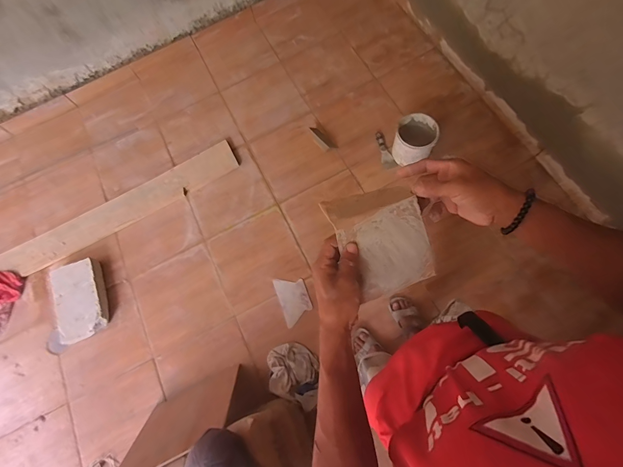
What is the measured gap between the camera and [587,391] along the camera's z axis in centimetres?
21.9

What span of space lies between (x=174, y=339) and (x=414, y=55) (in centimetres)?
180.3

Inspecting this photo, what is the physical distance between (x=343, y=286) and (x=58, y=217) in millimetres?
1631

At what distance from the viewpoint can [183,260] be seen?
1447 millimetres

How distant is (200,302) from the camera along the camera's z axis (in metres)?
1.405

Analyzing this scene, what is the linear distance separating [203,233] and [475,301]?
1214 millimetres

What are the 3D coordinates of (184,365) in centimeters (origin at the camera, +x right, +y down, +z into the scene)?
(-52.2, 53.9, 131.9)

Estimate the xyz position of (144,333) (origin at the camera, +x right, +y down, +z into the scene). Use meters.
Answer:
(-0.711, 0.425, 1.362)

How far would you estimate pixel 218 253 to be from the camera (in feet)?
4.755

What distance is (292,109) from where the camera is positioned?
63.47 inches

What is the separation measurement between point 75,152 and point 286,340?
143.6 cm

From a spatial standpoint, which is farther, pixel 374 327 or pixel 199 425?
pixel 374 327

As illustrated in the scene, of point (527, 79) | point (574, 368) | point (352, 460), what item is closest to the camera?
point (574, 368)

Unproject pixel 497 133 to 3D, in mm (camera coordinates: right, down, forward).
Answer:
(843, -454, 1409)

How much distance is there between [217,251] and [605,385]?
1388mm

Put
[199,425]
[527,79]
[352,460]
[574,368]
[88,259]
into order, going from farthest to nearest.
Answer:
[88,259] → [527,79] → [199,425] → [352,460] → [574,368]

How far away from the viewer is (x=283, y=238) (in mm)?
1438

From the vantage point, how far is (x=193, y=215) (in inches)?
59.00

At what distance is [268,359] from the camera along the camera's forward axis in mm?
1283

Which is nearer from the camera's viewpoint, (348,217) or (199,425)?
(348,217)

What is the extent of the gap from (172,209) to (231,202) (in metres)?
0.292

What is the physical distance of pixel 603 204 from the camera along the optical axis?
3.844 ft

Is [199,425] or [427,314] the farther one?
[427,314]
